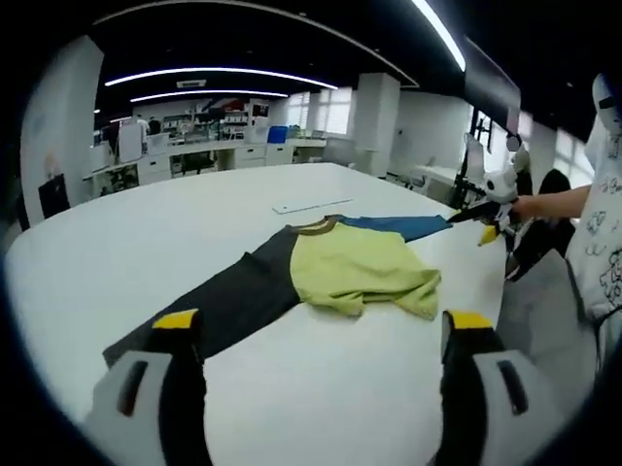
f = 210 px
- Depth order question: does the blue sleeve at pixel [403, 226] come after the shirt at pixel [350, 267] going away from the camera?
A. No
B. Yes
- B
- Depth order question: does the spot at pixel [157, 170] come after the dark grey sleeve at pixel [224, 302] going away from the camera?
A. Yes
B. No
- A
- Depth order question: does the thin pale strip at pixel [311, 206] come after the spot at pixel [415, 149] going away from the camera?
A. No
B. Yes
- A
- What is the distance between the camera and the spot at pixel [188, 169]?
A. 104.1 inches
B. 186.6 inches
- A
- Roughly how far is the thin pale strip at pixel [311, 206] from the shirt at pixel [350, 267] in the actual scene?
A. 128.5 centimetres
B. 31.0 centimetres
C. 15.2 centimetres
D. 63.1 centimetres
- B
